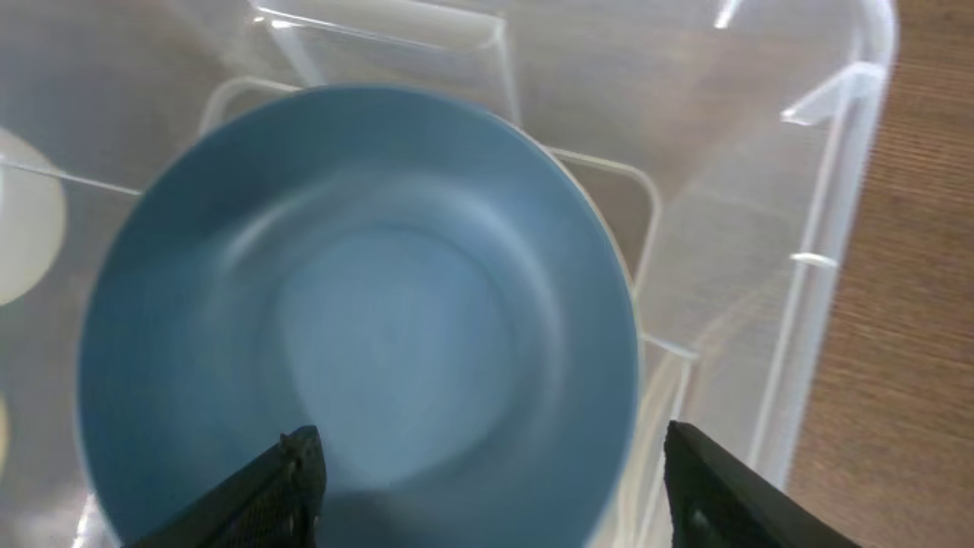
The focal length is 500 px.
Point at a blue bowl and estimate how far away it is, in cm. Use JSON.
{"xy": [358, 318], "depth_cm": 22.0}
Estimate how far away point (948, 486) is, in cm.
21.4
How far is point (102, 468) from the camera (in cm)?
18.0
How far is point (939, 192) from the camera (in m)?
0.228
